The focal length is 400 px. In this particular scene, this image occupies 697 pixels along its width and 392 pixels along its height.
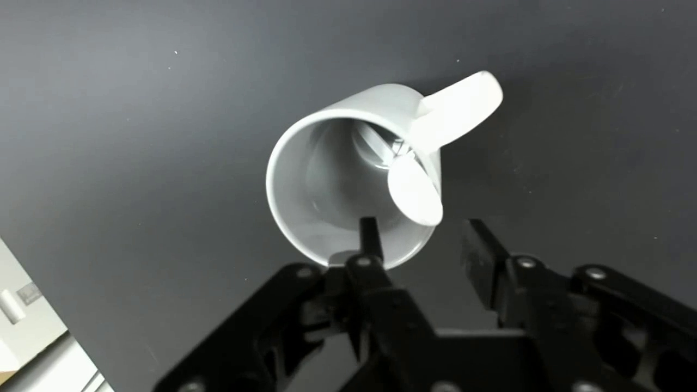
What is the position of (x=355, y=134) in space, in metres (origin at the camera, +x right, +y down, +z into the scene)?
(0.004, -0.048, 0.305)

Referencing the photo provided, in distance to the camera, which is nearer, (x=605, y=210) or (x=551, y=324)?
(x=551, y=324)

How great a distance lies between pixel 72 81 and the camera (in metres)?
0.361

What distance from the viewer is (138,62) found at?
335 millimetres

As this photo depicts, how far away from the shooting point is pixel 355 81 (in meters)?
0.294

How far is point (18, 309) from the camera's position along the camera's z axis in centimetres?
115.4

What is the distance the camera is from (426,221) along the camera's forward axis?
0.184 m

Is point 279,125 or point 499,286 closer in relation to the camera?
point 499,286

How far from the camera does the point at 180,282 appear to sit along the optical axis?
432mm

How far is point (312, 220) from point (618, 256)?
23.4 cm

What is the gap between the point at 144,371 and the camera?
52.1cm

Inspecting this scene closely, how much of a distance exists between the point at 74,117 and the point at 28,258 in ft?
0.739

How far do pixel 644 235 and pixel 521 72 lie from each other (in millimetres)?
148

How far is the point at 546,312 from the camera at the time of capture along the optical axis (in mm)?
95

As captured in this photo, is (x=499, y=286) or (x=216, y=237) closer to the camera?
(x=499, y=286)

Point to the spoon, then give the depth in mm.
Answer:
[412, 188], 184 mm

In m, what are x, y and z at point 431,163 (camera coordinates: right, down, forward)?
(0.035, -0.015, 0.175)

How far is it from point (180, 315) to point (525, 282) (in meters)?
0.435
